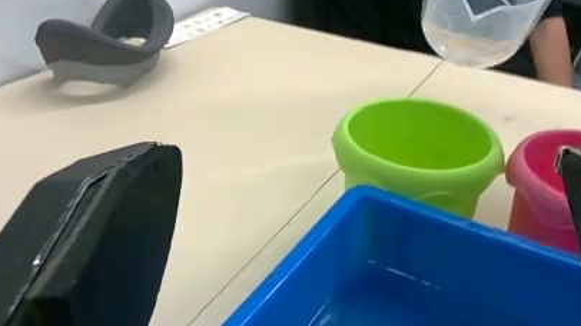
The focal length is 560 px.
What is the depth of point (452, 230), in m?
0.313
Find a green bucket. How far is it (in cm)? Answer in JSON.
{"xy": [428, 152], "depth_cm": 43.2}
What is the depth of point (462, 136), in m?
0.415
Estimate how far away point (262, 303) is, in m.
0.251
